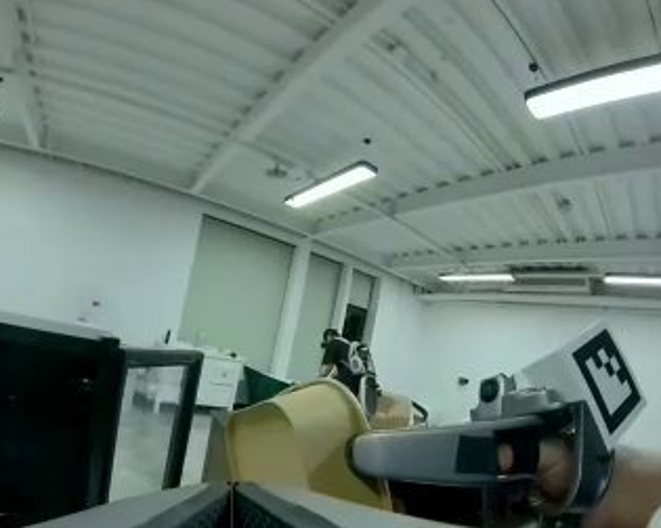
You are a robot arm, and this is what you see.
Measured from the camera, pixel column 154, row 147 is 3.02 m away.
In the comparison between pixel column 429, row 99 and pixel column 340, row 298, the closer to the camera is pixel column 429, row 99.
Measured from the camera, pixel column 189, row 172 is 3.57 m away.
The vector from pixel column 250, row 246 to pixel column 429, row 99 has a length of 2.80 m.
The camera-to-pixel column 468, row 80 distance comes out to 1.98 m.
